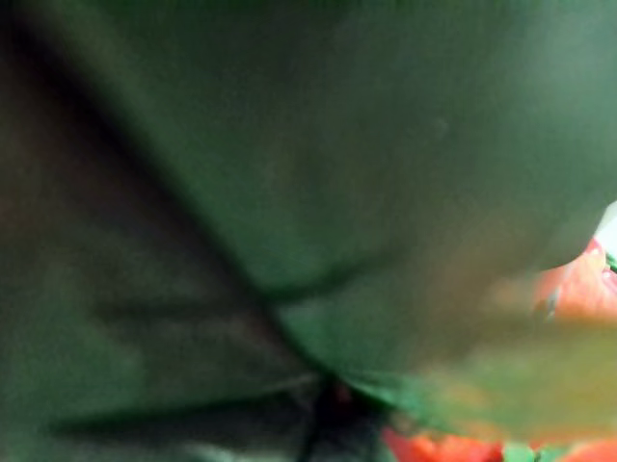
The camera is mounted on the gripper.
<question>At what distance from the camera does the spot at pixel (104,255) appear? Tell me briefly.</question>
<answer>Close to 72 mm.</answer>
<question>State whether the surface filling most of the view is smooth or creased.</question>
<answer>It is creased, with several dark folds running across it.</answer>
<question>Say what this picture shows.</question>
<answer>A blurry close-up of a dark green, creased surface, with bright red and orange areas at the lower right.</answer>
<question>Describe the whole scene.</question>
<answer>A dark green, out-of-focus surface with dark creases takes up most of the view. Along the right side and lower right there are brighter patches of red, orange, green and white, partly covered by a blurry yellowish-green band.</answer>
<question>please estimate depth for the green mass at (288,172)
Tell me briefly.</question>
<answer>Close to 75 mm.</answer>
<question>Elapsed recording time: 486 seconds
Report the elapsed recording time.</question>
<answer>486 seconds</answer>
